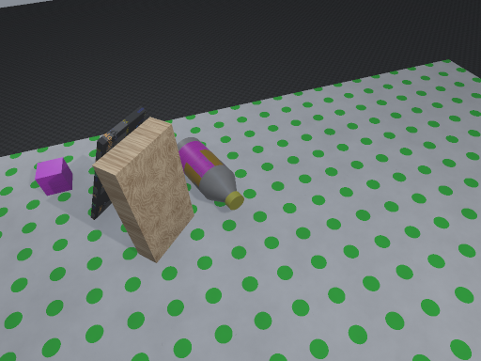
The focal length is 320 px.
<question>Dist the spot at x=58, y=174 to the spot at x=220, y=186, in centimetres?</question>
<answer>30</answer>
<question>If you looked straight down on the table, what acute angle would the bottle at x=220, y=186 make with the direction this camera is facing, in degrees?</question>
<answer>34</answer>
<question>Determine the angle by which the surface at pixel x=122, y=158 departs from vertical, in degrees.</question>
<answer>90</answer>
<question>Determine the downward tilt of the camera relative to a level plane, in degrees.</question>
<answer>47</answer>
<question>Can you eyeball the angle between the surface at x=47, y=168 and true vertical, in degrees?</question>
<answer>90</answer>
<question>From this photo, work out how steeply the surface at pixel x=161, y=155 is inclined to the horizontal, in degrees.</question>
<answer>90</answer>
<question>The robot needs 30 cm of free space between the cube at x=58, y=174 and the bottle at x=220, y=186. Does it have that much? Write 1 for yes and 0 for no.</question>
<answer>0</answer>
